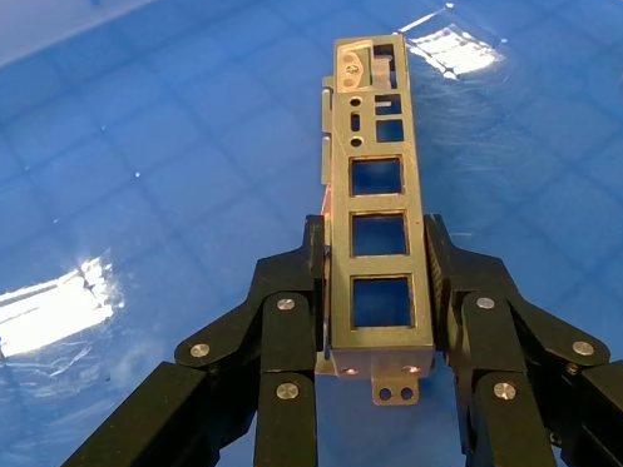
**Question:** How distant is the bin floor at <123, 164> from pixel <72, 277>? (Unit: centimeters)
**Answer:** 5 centimeters.

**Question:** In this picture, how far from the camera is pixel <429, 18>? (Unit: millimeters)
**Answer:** 242 millimeters.

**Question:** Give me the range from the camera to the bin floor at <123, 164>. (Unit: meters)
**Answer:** 0.21 meters.

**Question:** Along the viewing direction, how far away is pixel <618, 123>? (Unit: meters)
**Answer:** 0.20 meters.

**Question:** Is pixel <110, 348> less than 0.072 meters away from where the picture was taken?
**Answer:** No.

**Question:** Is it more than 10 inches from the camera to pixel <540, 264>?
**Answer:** No.

